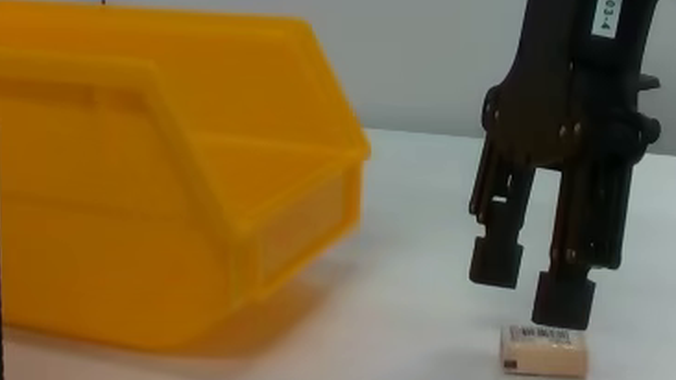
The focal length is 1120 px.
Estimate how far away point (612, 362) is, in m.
0.452
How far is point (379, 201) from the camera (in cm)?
66.3
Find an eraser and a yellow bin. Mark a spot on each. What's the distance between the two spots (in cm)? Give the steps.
Eraser: pixel (532, 349), depth ≈ 43.3 cm
Yellow bin: pixel (183, 154), depth ≈ 40.9 cm
Difference across the image ≈ 15.2 cm
Depth difference = 43.3 - 40.9 = 2.4 cm
Total distance = √(difference across the image² + depth difference²) = √(15.2² + 2.4²) = 15.4 cm
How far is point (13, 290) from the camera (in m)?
0.468
